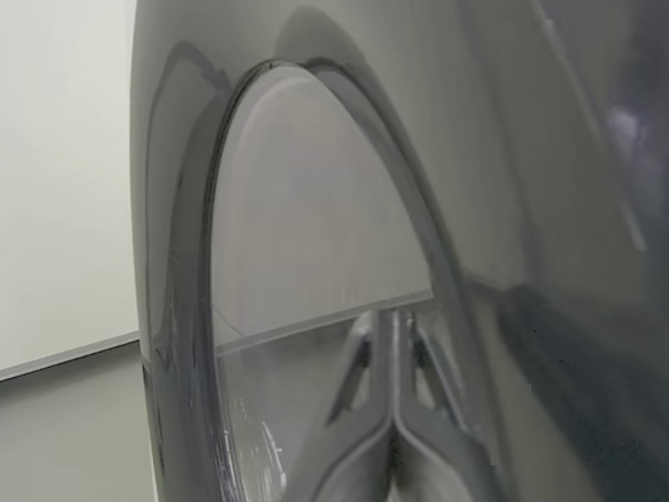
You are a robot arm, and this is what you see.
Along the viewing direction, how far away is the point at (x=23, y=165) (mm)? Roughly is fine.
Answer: ~897 mm
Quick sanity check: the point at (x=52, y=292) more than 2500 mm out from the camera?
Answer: no
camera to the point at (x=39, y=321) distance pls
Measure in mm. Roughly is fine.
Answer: ~1013 mm
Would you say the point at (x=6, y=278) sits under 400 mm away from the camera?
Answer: no
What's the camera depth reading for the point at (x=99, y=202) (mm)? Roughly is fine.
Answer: ~985 mm
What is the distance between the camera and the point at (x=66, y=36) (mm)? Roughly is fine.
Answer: ~863 mm
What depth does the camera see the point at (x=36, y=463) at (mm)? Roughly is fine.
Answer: ~908 mm
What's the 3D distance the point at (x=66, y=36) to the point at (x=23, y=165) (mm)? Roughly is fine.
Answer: ~187 mm
